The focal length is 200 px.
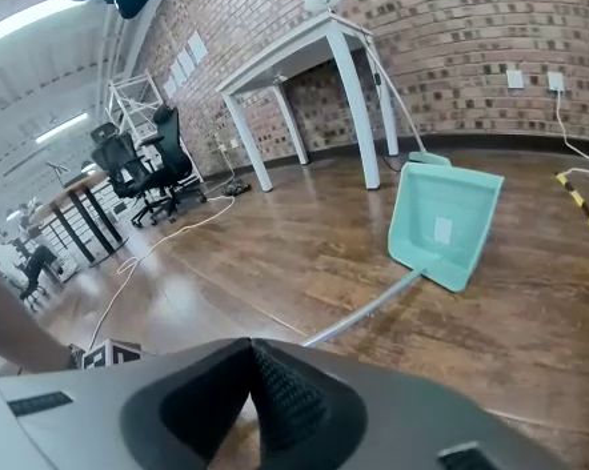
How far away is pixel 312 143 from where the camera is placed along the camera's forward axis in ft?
5.105

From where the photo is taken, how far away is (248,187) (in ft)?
5.123

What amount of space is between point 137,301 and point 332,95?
1680 mm

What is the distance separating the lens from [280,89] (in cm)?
131.9

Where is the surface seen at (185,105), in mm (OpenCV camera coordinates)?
(-1292, -1665, 2025)

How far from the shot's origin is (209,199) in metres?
1.782

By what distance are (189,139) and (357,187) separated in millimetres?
2524

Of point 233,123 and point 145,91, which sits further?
point 145,91

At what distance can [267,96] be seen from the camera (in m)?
1.472

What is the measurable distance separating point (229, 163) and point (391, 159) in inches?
70.41

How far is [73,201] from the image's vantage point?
1.124 m

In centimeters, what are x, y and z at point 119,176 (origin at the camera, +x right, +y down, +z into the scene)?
(-191.7, -68.3, 165.6)

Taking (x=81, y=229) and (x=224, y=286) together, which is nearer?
(x=224, y=286)

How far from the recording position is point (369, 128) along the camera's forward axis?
79.4cm

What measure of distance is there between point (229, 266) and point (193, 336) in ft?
1.012

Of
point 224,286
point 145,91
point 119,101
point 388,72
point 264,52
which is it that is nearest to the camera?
point 224,286

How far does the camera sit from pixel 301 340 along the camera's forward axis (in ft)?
1.375
